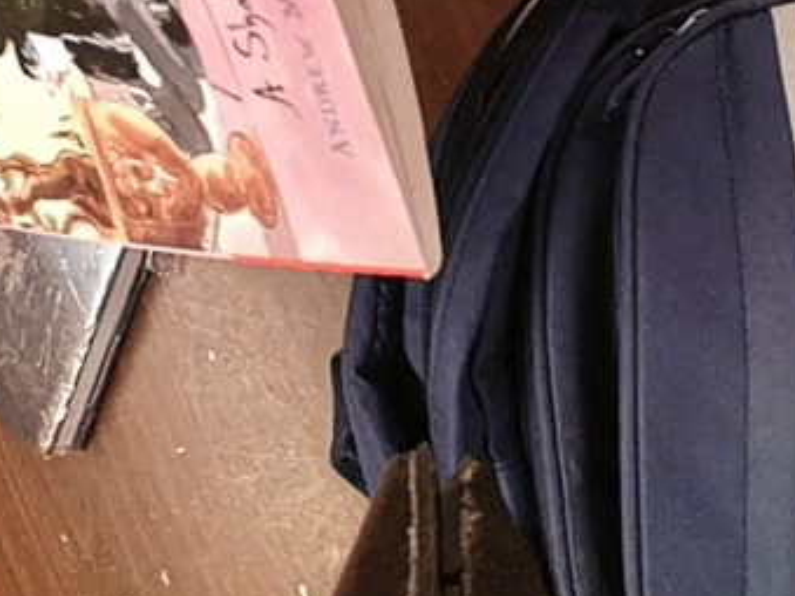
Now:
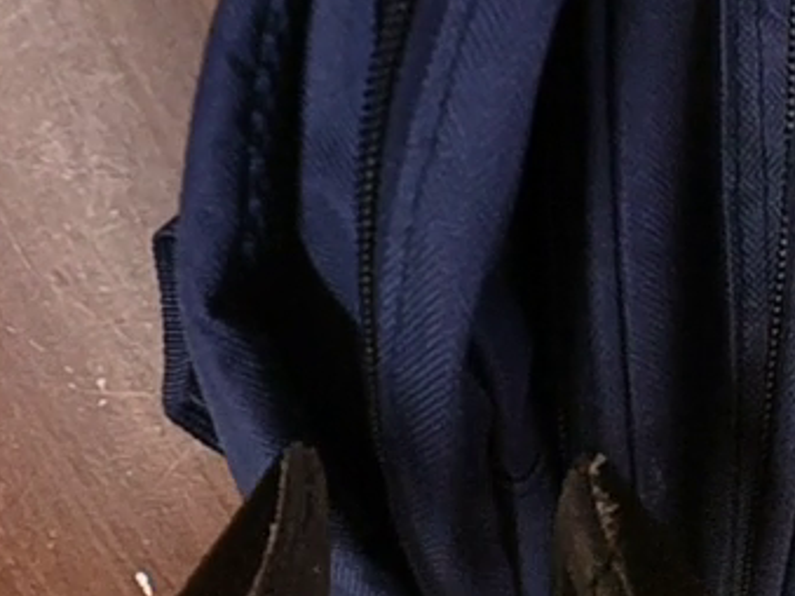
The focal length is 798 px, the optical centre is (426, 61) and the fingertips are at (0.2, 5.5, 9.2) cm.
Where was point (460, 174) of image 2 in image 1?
[461, 303]
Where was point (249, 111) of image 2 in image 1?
[379, 285]
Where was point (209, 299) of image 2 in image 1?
[357, 368]
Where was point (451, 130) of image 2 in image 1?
[457, 286]
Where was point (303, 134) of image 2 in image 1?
[405, 297]
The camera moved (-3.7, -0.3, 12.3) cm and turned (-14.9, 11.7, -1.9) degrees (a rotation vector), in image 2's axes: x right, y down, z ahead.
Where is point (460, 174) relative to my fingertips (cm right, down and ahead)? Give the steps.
In image 1: (461, 303)
Lens distortion: small
With the camera's turn undone = (461, 303) rotated by (14.9, -11.7, 1.9) degrees = (294, 88)
Disparity in x = 294 − 460 = -166 px
Pixels from centre = 294 − 426 = -132 px
Depth = (focal length × move right − pixels from centre × move ahead) / disparity = (798 × (-3.7) − (-132) × 12.3) / (-166) = (-2952.6 − (-1623.6)) / (-166) = -1329 / (-166) = 8.0 cm
Right of the camera = (x − centre x) × depth / focal length = (460 − 426) × 8.0 / 798 = 0.3 cm
Down from the camera = (y − centre y) × depth / focal length = (174 − 61) × 8.0 / 798 = 1.1 cm
Offset = (right, down, depth) − fingertips = (0.3, 1.1, 8.0) − (0.2, 5.5, 9.2) = (0.1, -4.4, -1.2) cm
Between the fingers? no
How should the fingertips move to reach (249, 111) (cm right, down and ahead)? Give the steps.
In image 1: (379, 285)
Lens distortion: too large to triangulate
Depth by eye ≈ 10.8 cm
Right of the camera = (x − centre x) × depth / focal length = (249 − 426) × 10.8 / 798 = -2.4 cm
Down from the camera = (y − centre y) × depth / focal length = (111 − 61) × 10.8 / 798 = 0.7 cm
Offset = (right, down, depth) − fingertips = (-2.4, 0.7, 10.8) − (0.2, 5.5, 9.2) = (-2.6, -4.8, 1.6) cm
Between the fingers? no
